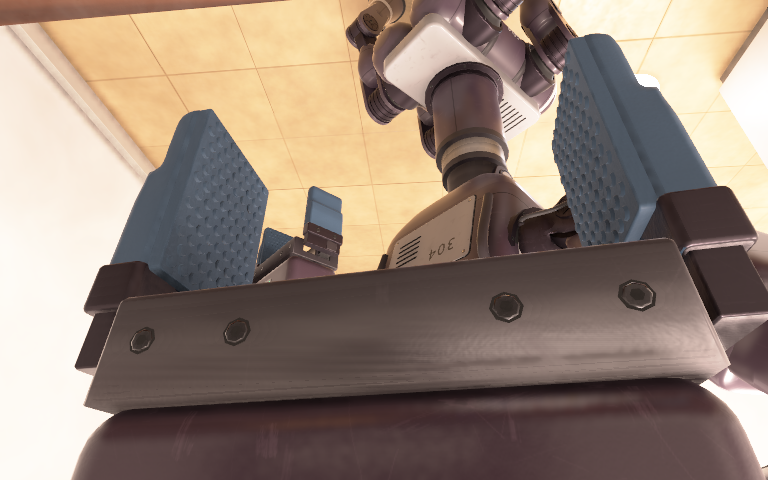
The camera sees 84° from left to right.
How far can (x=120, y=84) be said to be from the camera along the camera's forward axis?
5.835 feet

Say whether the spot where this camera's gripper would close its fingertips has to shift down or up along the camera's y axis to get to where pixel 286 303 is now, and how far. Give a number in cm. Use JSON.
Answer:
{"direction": "down", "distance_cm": 4.4}

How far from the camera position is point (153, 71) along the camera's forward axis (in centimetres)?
172.4

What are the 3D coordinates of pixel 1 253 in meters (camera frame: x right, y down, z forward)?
(-1.288, 0.045, 1.433)

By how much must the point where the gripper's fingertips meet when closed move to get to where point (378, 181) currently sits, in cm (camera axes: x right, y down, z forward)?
(-3.2, -28.1, 216.3)

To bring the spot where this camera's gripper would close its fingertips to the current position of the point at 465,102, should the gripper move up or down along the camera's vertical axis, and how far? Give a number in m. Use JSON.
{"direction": "up", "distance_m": 0.275}

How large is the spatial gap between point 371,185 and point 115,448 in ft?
7.480

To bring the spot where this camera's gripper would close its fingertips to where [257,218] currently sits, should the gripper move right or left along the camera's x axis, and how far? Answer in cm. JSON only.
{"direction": "left", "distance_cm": 4.3}

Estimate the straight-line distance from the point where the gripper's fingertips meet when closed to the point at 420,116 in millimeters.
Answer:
1280

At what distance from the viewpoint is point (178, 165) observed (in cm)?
10.8

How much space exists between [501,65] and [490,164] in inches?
13.03

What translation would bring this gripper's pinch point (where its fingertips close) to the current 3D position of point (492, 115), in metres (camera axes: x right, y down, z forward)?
(0.238, -0.243, 0.816)

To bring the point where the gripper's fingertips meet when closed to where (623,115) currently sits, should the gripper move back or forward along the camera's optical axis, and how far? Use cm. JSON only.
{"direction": "back", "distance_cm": 4.2}

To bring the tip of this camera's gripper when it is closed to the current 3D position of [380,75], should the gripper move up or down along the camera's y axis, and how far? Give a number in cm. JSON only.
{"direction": "up", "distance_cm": 39.7}

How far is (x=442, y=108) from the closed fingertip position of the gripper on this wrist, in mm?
914

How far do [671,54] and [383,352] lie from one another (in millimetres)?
2057

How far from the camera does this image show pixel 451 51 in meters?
0.978

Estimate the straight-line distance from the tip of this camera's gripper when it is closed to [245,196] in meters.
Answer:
0.050

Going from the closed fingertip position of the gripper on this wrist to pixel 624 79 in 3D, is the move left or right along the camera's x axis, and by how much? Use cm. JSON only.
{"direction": "right", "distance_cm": 4.9}

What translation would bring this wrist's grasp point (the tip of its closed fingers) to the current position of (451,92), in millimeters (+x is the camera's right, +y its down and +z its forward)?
(155, -309, 861)
